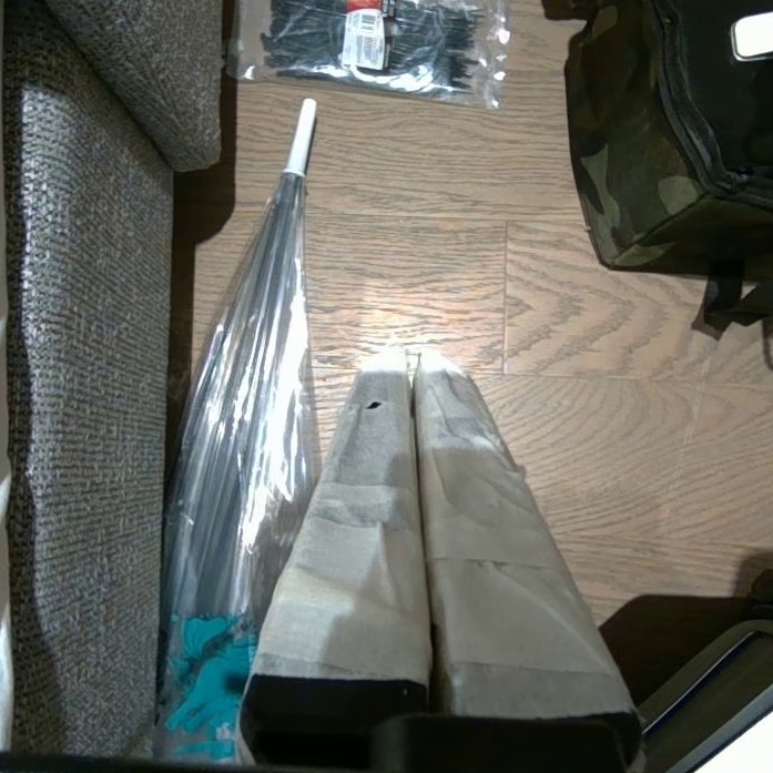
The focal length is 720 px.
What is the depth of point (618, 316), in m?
0.60
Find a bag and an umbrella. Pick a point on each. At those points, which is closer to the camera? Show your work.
Bag: at (745, 159), depth ≈ 45.1 cm
Umbrella: at (247, 456), depth ≈ 55.5 cm
Compare the depths: 45.1 < 55.5
Closer to the camera: bag
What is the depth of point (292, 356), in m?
0.57
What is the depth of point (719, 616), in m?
0.62
